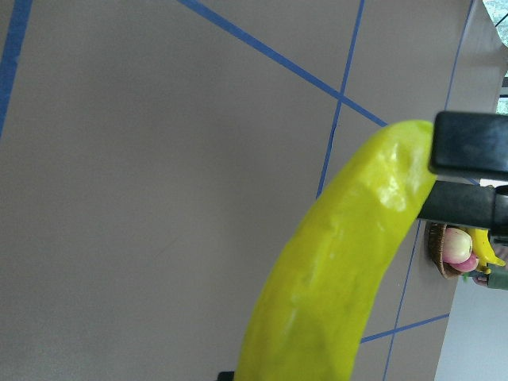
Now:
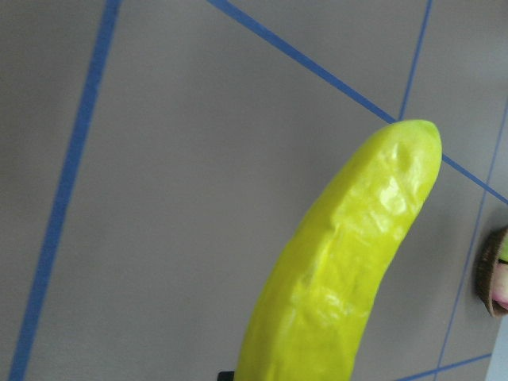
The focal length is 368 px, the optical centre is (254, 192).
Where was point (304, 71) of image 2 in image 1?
out of view
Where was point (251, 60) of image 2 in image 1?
out of view
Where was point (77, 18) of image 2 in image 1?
out of view
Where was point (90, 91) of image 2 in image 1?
out of view
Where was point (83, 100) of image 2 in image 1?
out of view
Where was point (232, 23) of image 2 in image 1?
out of view
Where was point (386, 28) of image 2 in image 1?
out of view
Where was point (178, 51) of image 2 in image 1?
out of view
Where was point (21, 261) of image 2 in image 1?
out of view
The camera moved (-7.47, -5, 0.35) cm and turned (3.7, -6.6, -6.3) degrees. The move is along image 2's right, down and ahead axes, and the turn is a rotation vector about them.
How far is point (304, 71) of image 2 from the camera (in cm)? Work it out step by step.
Match in image 1: out of view, so can't triangulate
Depth by eye ~ 33.0 cm
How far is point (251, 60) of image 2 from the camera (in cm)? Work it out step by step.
Match in image 1: out of view, so can't triangulate
Depth by eye ~ 29.6 cm
